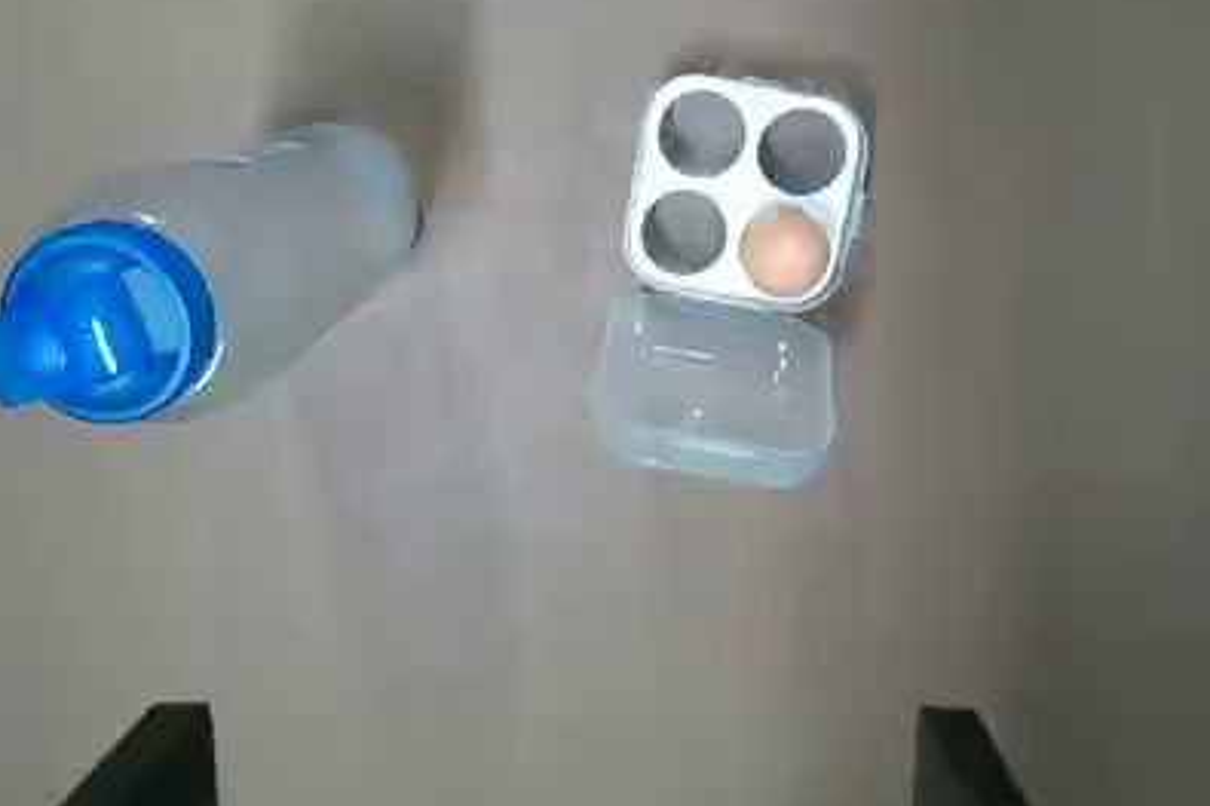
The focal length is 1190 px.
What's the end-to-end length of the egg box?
Roughly 184 mm.

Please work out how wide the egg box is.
Roughly 95 mm.

